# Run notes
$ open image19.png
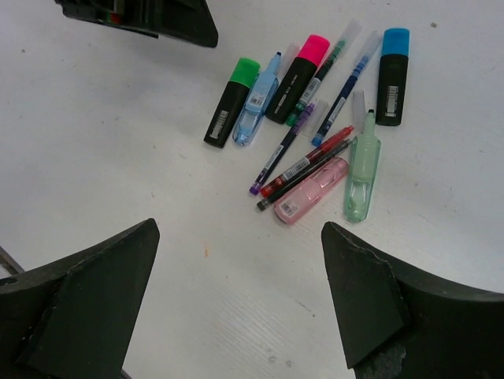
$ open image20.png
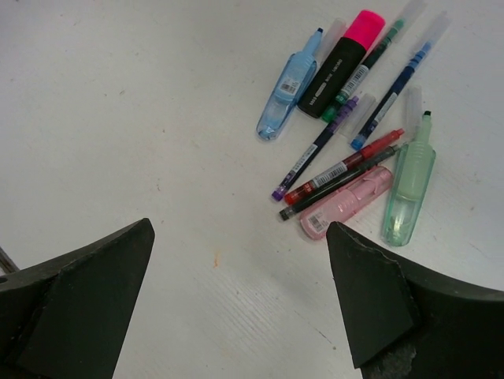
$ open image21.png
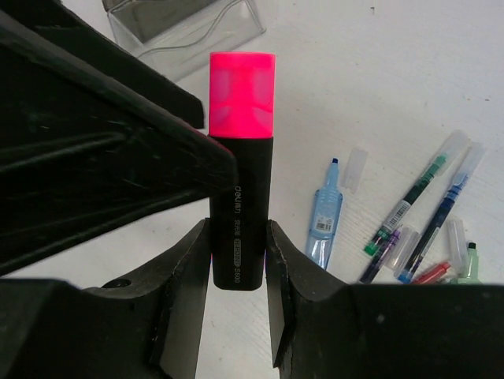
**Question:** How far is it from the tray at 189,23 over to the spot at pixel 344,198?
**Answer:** About 29.6 centimetres.

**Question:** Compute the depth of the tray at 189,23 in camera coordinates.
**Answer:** About 39.4 centimetres.

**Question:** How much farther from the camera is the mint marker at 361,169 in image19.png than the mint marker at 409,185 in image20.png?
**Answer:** 5.0 centimetres.

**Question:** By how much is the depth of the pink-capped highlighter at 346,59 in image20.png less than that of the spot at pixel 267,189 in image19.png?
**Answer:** 4.4 centimetres.

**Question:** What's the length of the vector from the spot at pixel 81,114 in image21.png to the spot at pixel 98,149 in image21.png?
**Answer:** About 1.0 centimetres.

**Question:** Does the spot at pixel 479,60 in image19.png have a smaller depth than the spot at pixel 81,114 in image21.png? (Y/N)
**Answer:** N.

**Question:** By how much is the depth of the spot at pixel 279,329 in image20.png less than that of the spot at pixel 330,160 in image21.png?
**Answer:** 5.7 centimetres.

